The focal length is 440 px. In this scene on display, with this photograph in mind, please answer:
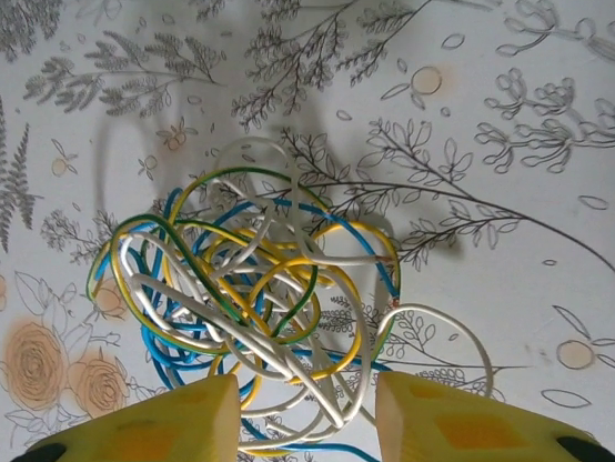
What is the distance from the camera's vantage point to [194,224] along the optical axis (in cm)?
14.8

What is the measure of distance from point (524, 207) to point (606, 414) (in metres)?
0.059

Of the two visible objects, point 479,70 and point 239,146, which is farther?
point 239,146

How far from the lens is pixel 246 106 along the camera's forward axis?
15.7 centimetres

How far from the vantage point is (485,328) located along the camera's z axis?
0.413 feet

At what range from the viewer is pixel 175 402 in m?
0.077

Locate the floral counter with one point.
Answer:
(544, 219)

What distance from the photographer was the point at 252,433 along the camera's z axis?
150 mm

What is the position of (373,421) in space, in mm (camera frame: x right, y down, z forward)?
(21, 59, 135)

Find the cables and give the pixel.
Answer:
(244, 285)

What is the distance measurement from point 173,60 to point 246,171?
58 millimetres

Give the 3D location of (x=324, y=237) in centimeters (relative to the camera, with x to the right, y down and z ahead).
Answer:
(0.6, 0.2, 14.5)

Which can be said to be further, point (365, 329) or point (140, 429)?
point (365, 329)

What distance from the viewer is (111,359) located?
0.176 m

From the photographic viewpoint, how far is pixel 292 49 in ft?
0.497

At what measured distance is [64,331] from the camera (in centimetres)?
18.7

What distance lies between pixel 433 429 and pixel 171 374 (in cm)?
11.0

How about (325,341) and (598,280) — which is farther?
(325,341)

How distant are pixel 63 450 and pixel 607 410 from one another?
5.01 inches
